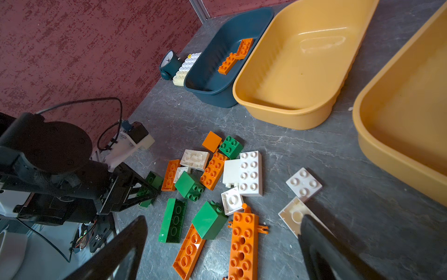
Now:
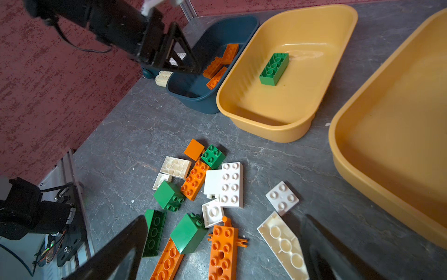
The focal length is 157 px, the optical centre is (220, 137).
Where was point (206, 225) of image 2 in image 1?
[226, 213]
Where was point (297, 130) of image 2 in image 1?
[317, 115]
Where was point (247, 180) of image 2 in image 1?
[266, 169]
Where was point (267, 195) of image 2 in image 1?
[288, 182]
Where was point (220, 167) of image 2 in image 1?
[238, 157]
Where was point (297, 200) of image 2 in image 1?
[320, 186]
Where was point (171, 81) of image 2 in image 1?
[187, 78]
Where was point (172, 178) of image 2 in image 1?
[191, 170]
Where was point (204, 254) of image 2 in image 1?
[225, 241]
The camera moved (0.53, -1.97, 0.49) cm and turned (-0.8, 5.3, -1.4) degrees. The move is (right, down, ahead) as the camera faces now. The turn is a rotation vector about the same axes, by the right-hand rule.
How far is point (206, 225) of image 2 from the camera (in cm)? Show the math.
Same point in image 1: (226, 213)
Lens distortion: small, but non-square pixels can throw off triangulation
Depth ~ 23.7 cm
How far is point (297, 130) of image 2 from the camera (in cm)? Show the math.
Same point in image 1: (317, 115)
Lens distortion: small
Corrected for the turn = (317, 115) rotated by (0.8, -5.3, 1.4) degrees = (299, 116)
Disparity in y = 116 - 130 = -14 px
Pixels from centre = 116 - 137 = -21 px
Depth = (focal length * move down - pixels from centre * move ahead) / disparity = (157 * (-1.97) - (-21) * 0.49) / (-14) = (-309.29 - (-10.29)) / (-14) = -299 / (-14) = 21.4 cm
